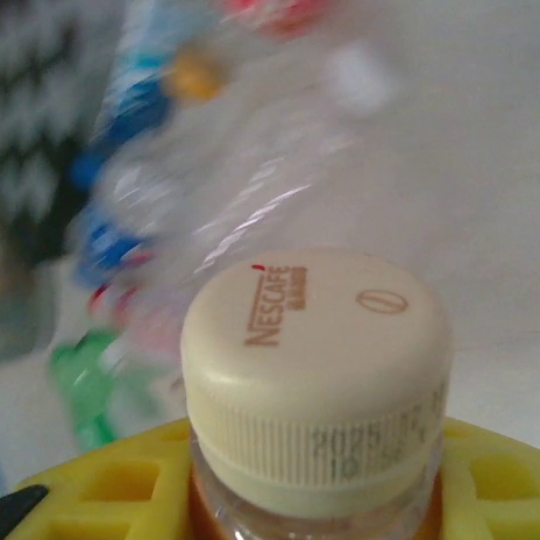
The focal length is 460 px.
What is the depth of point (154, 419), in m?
0.306
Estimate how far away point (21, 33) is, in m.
0.336
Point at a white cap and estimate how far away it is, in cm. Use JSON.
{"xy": [317, 348], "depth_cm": 5.5}
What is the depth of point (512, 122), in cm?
18.5
